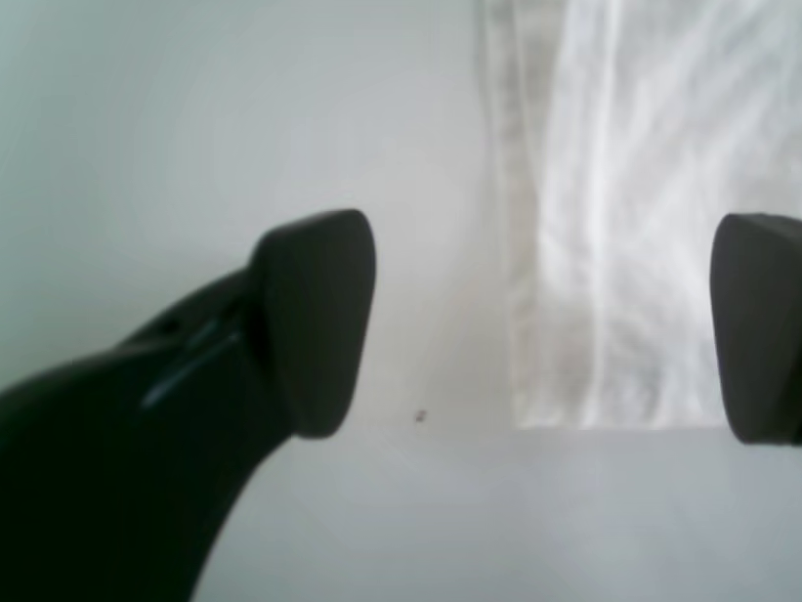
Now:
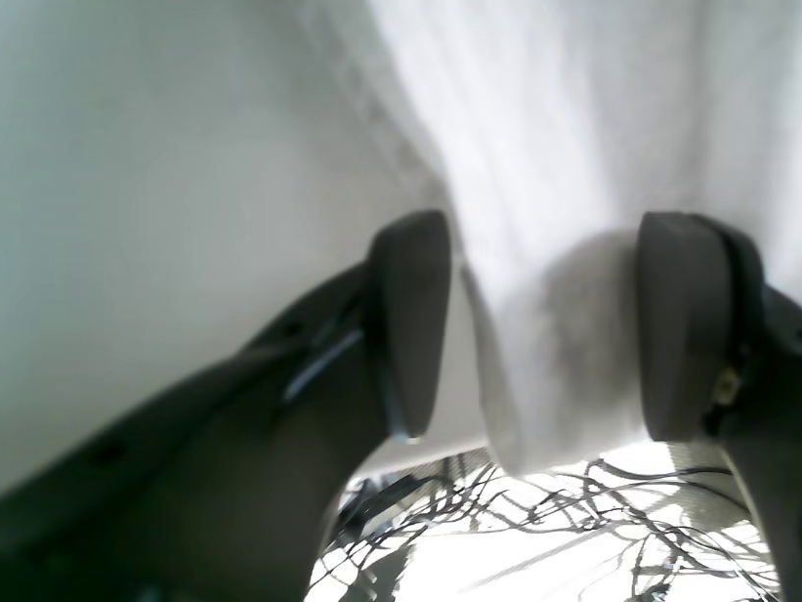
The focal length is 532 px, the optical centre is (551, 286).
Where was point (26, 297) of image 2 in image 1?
out of view
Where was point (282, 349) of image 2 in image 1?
on the gripper
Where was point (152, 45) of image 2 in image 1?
out of view
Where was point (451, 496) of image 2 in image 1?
out of view
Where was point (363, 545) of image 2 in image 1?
out of view
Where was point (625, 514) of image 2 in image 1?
out of view
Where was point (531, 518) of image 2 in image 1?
out of view
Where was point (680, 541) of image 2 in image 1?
out of view
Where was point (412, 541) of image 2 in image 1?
out of view
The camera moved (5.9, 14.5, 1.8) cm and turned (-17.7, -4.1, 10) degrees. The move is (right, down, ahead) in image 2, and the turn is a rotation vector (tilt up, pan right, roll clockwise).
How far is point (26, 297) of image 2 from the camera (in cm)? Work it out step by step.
Same point in image 1: out of view, so can't triangulate
Depth ≈ 16.5 cm
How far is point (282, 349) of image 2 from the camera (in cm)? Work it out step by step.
Same point in image 1: it moves with the camera, so can't triangulate
Depth ≈ 7.5 cm
